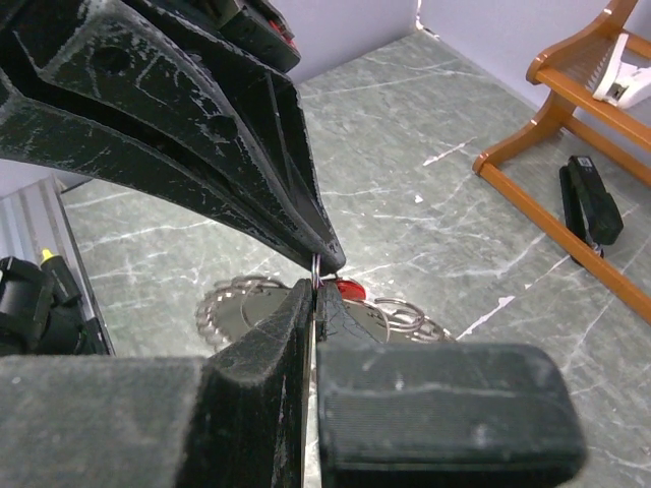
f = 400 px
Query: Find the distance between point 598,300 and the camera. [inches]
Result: Its depth is about 18.5 in.
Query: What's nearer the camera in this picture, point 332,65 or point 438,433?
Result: Point 438,433, by the look of it.
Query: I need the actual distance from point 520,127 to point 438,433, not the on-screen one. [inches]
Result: Looks like 27.2 in.
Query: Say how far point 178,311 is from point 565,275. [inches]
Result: approx 18.9 in
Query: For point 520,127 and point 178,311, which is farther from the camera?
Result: I'd go with point 520,127.
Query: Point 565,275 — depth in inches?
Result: 19.3 in, roughly.
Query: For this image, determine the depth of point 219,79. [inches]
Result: Approximately 5.0 in.
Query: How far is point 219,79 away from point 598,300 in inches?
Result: approx 20.0 in
